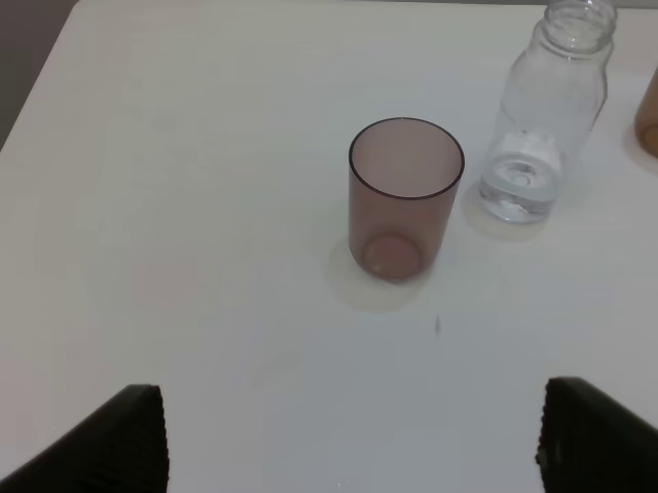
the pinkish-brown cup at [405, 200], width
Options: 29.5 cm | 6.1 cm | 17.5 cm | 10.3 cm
6.1 cm
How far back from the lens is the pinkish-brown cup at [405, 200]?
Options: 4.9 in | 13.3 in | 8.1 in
13.3 in
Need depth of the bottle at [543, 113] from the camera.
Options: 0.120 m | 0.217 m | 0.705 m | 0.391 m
0.391 m
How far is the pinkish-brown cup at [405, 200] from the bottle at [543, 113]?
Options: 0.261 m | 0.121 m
0.121 m
